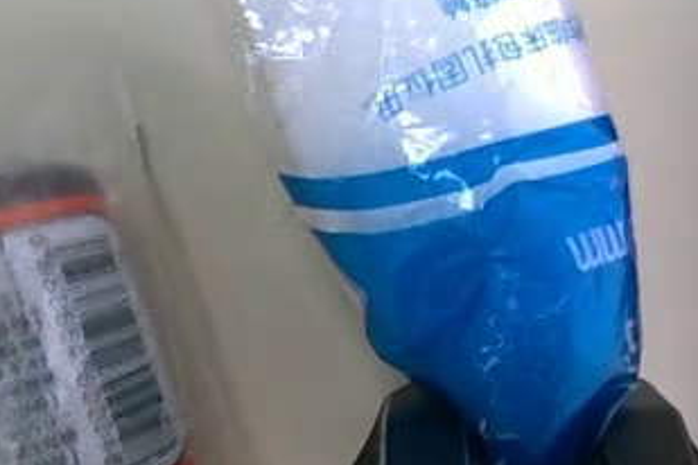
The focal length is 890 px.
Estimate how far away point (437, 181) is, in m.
0.075
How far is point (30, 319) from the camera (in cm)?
8.1
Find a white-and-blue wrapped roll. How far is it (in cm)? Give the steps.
Pixel: (434, 73)
Endpoints: (286, 193), (593, 73)
Span in the image = sqrt((593 - 286)^2 + (193 - 73)^2) = 330 px
Actual span ≈ 3.0 cm
Depth = focal length * actual span / span in the image = 890 * 3.0 / 330 = 8.1 cm
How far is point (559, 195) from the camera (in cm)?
7.6
